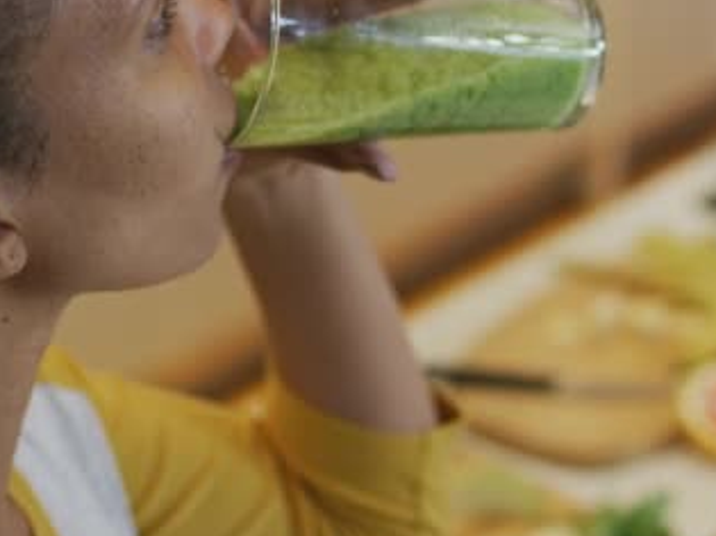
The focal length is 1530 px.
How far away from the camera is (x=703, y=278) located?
142cm

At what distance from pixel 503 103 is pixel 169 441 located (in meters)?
0.30

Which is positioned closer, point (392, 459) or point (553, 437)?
point (392, 459)

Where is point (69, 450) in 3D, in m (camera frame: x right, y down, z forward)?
(-0.16, 0.10, 0.86)

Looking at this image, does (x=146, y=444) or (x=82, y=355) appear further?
(x=82, y=355)

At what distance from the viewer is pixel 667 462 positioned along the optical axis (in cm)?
126

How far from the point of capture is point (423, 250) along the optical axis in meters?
1.87

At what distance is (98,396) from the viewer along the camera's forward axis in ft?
2.94

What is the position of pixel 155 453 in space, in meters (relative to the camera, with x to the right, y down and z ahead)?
(-0.12, 0.11, 0.91)

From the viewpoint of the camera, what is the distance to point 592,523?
1165 mm

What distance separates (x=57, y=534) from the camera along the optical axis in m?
0.79

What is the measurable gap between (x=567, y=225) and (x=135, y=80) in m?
1.02

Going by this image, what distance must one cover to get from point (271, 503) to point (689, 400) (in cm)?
45

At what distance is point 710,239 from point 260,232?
0.69 metres

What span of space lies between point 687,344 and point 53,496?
713mm

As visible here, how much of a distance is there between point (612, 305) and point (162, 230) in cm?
82

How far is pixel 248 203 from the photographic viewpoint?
3.01ft

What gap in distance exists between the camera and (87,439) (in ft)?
2.87

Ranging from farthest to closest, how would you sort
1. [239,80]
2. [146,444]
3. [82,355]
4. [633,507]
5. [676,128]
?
[676,128], [82,355], [633,507], [146,444], [239,80]

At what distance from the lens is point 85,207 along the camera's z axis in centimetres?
64

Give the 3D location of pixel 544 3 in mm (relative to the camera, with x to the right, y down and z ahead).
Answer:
(96, -137, 791)

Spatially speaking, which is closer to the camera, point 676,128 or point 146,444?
point 146,444

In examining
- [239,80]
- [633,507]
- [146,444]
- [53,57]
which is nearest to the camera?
[53,57]
